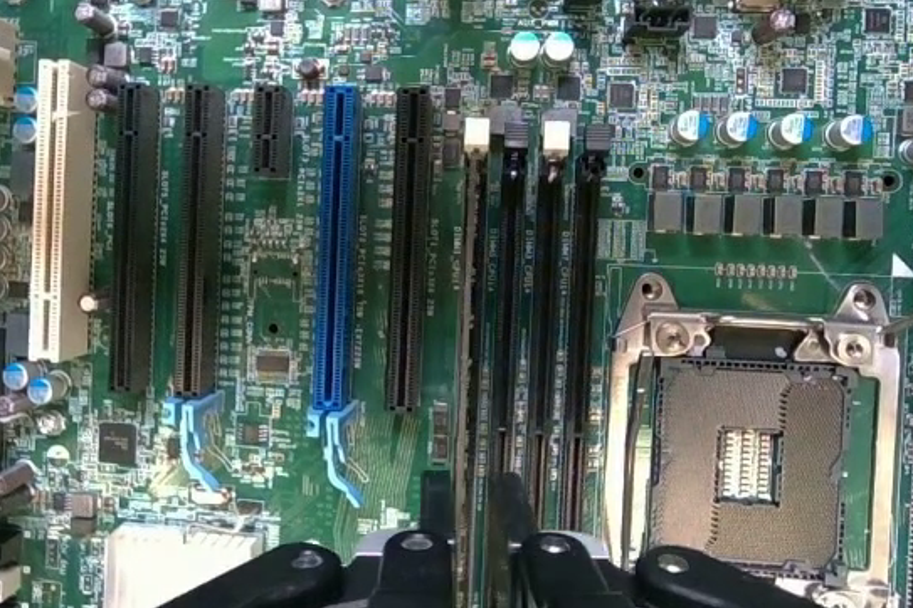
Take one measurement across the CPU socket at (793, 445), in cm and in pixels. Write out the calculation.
Real size ≈ 7.8 cm
Edge pixels: (606, 437), (898, 451)
Apparent size = √((898 - 606)² + (451 - 437)²) = 292 px
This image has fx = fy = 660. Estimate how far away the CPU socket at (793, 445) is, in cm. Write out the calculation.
Distance from the camera = focal length × real size / apparent size = 660 × 7.8 / 292 = 17.6 cm
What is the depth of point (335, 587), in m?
0.097
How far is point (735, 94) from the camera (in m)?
0.182
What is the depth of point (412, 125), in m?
0.182
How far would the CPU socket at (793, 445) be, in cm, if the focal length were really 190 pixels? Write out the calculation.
Distance from the camera = focal length × real size / apparent size = 190 × 7.8 / 292 = 5.1 cm
